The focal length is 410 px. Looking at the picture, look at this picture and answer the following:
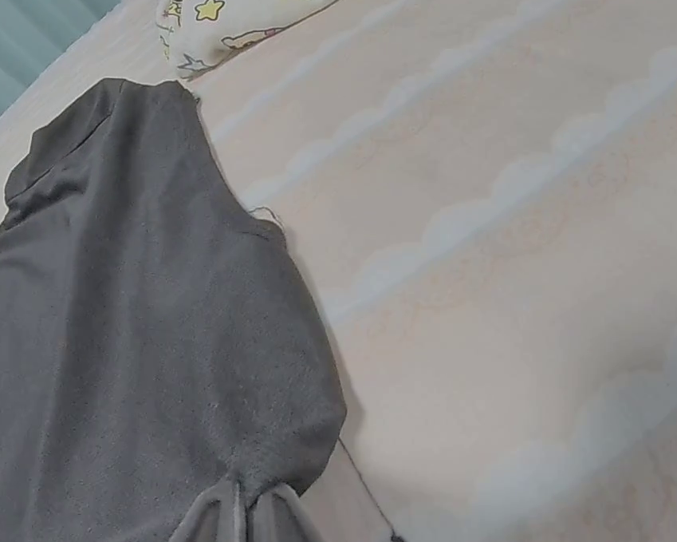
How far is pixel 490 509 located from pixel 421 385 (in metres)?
0.04

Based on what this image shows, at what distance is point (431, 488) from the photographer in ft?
0.33

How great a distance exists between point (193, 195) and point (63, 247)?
118 millimetres

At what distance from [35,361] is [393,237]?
0.20 metres

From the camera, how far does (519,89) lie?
0.531 feet

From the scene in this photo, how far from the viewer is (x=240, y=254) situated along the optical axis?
0.16 m

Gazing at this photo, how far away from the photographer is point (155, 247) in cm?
18.6

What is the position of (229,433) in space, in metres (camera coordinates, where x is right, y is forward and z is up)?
(-0.031, 0.117, -0.049)

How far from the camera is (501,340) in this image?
0.12 metres

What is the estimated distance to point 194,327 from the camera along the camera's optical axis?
148mm

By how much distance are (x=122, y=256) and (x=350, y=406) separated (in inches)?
5.72

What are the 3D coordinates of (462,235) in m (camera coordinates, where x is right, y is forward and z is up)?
(0.041, 0.138, 0.012)

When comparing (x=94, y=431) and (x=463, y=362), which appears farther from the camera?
(x=94, y=431)

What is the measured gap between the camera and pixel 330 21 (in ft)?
0.85

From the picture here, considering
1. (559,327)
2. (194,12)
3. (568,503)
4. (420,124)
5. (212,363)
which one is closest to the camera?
(568,503)

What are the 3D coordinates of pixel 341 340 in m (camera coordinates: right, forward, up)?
(0.001, 0.134, -0.022)

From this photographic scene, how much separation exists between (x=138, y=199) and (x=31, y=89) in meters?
1.10

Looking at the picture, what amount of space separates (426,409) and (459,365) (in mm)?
15

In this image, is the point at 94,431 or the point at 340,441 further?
the point at 94,431

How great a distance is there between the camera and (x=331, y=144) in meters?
0.19

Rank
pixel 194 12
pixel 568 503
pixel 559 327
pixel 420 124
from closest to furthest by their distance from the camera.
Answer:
pixel 568 503
pixel 559 327
pixel 420 124
pixel 194 12

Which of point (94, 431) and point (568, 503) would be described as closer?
point (568, 503)

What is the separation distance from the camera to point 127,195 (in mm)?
220
